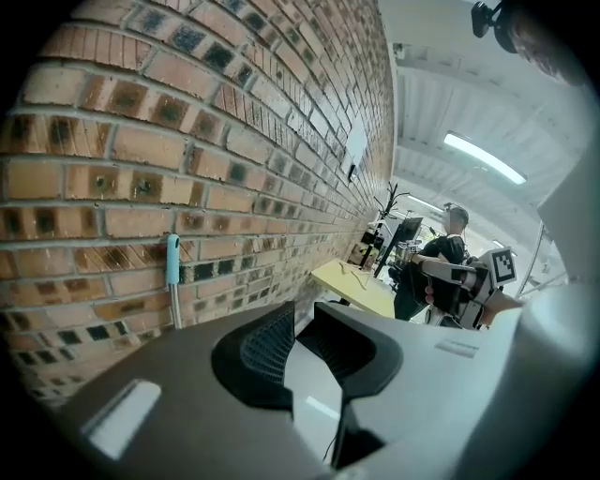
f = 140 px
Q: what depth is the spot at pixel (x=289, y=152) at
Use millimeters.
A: 351 millimeters
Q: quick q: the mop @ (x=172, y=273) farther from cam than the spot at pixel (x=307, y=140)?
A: No
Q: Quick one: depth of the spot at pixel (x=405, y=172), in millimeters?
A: 3044 millimeters
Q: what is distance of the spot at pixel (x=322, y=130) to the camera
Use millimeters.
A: 408 millimeters
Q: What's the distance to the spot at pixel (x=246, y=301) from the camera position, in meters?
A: 0.487 meters
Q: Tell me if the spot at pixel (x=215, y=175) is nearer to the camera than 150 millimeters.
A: No
